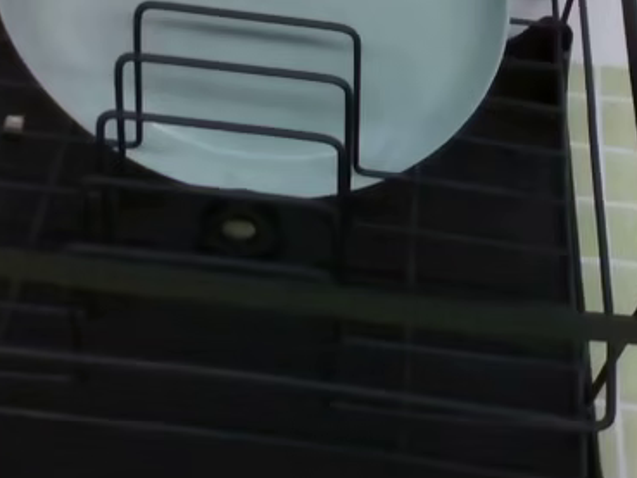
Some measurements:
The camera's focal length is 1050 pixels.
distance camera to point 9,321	40.7 cm
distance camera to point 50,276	28.3 cm
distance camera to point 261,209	45.8 cm
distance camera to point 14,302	41.3 cm
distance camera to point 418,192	47.8 cm
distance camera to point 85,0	42.4 cm
